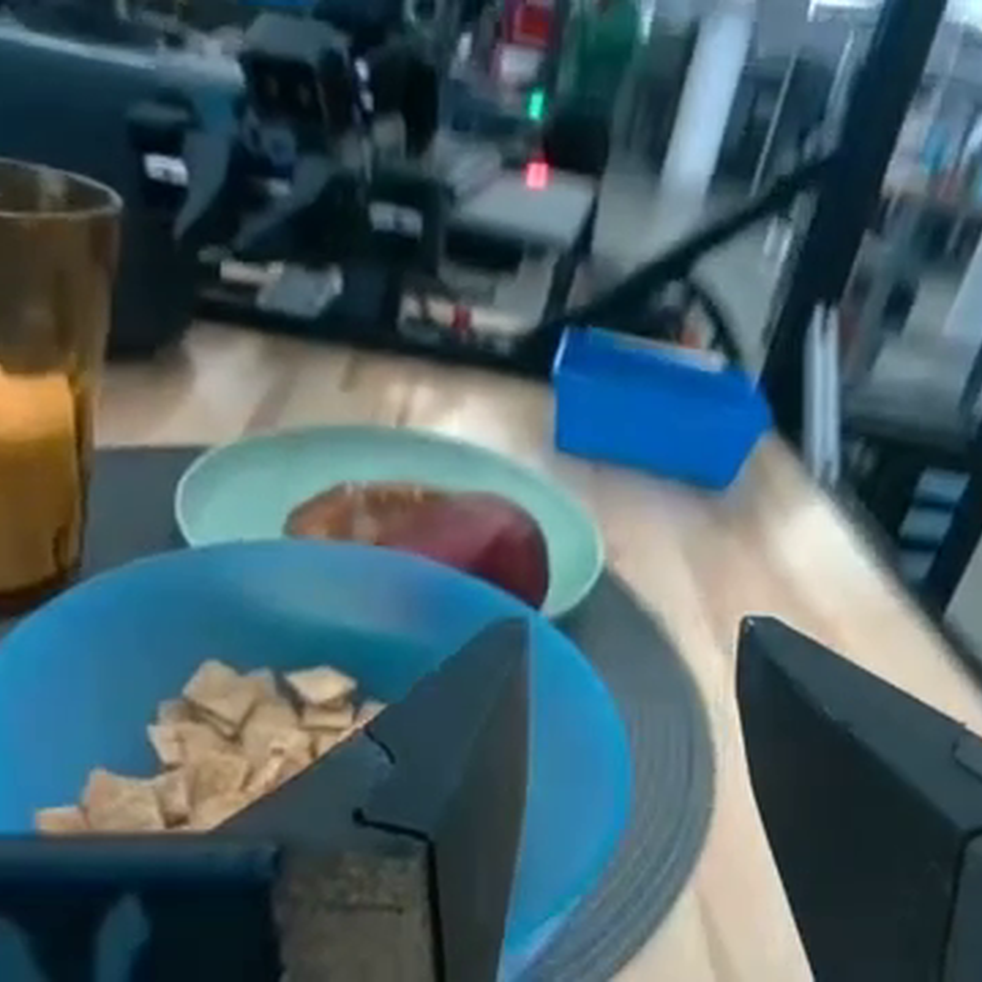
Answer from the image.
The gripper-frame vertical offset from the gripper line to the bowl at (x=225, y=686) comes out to 105 millimeters down.
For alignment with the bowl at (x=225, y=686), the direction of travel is left.
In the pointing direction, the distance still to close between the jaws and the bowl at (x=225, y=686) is 161 millimeters.
